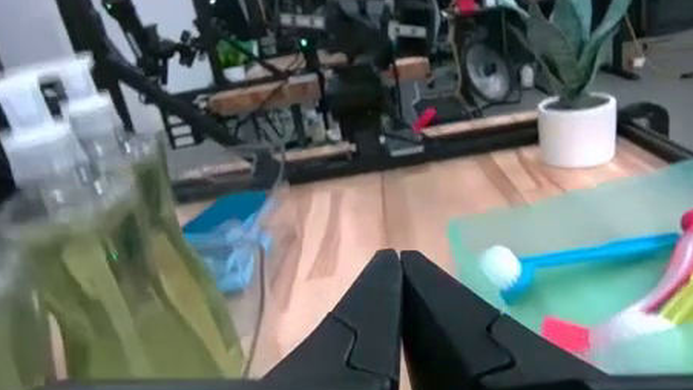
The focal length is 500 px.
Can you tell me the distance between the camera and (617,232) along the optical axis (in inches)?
17.36

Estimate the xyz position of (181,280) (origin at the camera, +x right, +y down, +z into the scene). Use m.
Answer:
(-0.096, 0.049, 0.293)

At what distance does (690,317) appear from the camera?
313 mm

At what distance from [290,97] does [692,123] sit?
2.62 metres

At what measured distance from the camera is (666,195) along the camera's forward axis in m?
0.44

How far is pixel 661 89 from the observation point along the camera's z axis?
12.060ft

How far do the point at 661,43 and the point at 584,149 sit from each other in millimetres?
5323

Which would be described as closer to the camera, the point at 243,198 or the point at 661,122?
the point at 243,198

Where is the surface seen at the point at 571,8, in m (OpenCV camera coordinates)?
(0.271, -0.225, 0.588)

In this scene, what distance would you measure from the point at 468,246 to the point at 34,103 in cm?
32.6

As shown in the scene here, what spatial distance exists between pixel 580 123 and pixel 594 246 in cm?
22.2

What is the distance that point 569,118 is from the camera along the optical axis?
23.87 inches

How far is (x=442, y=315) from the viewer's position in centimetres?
7.4

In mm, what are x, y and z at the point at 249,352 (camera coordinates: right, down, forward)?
(-79, 127, 407)

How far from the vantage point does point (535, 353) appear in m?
0.06

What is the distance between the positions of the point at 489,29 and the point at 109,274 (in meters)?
4.44

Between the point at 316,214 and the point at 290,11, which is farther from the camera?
the point at 316,214

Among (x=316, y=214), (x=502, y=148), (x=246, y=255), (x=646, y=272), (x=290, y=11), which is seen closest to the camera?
(x=646, y=272)

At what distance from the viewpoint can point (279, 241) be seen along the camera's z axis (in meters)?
0.60

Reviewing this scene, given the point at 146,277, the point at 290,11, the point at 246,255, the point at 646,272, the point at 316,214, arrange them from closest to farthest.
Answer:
the point at 146,277 → the point at 646,272 → the point at 246,255 → the point at 290,11 → the point at 316,214

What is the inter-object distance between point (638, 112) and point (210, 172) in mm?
672

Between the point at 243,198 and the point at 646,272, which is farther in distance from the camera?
the point at 243,198

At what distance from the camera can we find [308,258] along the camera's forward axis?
1.774ft
